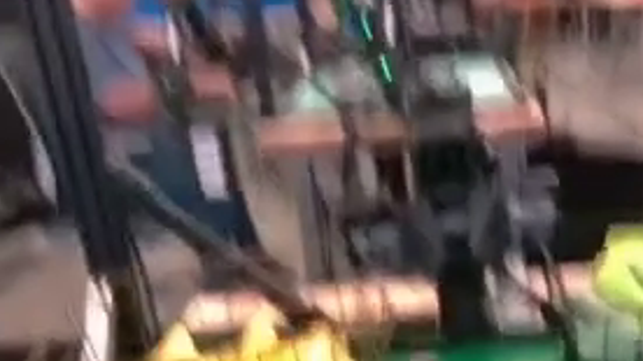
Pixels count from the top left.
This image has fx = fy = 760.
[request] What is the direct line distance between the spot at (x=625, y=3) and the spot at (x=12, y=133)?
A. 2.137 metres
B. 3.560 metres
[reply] B
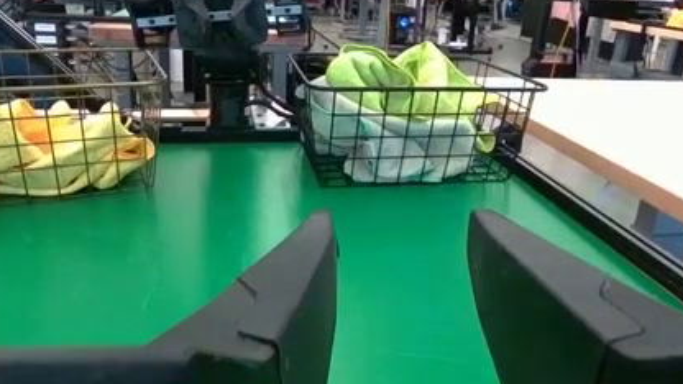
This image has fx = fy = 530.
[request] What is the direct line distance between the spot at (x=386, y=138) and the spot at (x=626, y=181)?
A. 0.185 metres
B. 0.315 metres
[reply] B
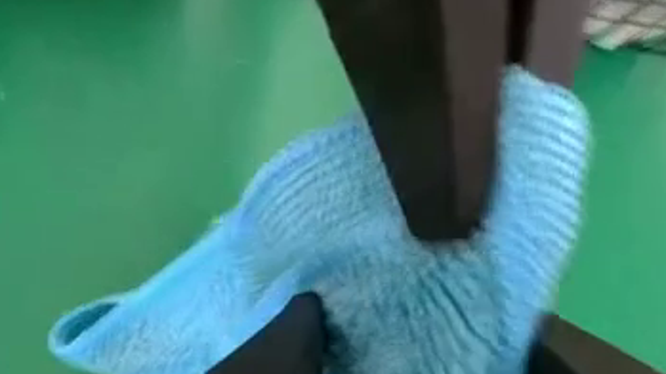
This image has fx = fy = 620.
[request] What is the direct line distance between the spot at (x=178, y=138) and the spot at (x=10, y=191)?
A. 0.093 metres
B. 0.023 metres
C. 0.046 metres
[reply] A
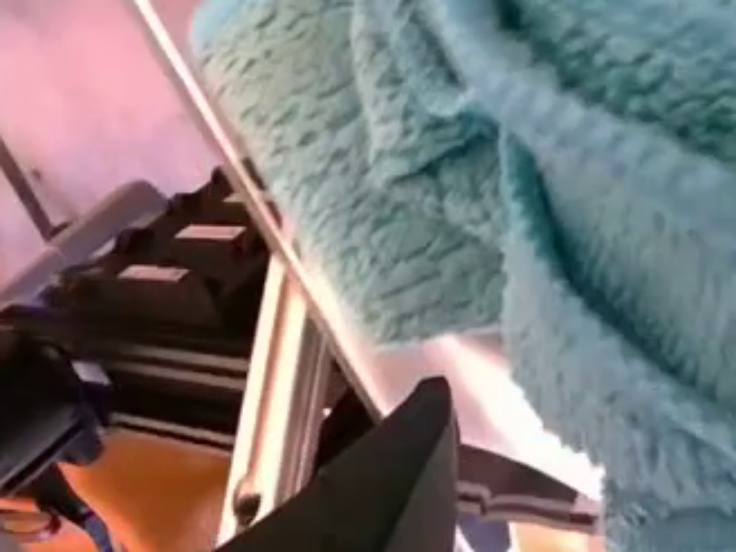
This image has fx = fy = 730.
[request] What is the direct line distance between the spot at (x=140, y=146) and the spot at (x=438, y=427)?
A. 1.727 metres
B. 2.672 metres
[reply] A
